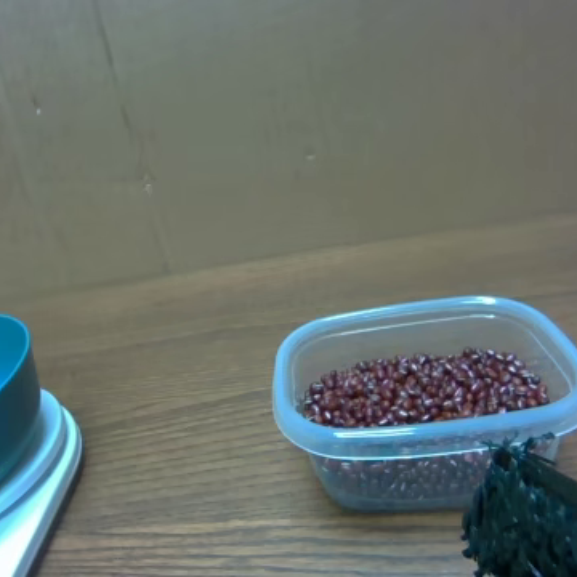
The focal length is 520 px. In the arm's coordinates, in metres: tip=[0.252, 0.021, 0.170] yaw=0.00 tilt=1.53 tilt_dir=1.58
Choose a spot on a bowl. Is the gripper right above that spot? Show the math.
Bowl: at (407, 467)
Going straight down, the gripper lands: below the image
Error right in the image ≈ 0.058 m
Error up in the image ≈ 0.116 m
Image right, in the arm's axes = (cos(yaw), sin(yaw)) = (cos(0.00), sin(0.00)) = (1.000, 0.000)
Image up, in the arm's axes = (-sin(yaw), cos(yaw)) = (0.000, 1.000)
Move = error right × image right + error up × image up = 0.058 × (1.000, 0.000) + 0.116 × (0.000, 1.000) = (0.058, 0.116) m
New position = tip + move = (0.252, 0.021) + (0.058, 0.116) = (0.310, 0.137) m
Distance to move = √(0.058² + 0.116²) = 0.130 m
Lined up (within 0.02 m)? 0.130 ≥ 0.02, so no
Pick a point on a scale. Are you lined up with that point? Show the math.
Scale: at (12, 526)
Going straight down, the gripper lands: below the image
Error right in the image ≈ -0.168 m
Error up in the image ≈ 0.138 m
Image right, in the arm's axes = (cos(yaw), sin(yaw)) = (cos(0.00), sin(0.00)) = (1.000, 0.000)
Image up, in the arm's axes = (-sin(yaw), cos(yaw)) = (0.000, 1.000)
Move = error right × image right + error up × image up = -0.168 × (1.000, 0.000) + 0.138 × (0.000, 1.000) = (-0.168, 0.138) m
New position = tip + move = (0.252, 0.021) + (-0.168, 0.138) = (0.084, 0.159) m
Distance to move = √((-0.168)² + 0.138²) = 0.217 m
Lined up (within 0.02 m)? 0.217 ≥ 0.02, so no
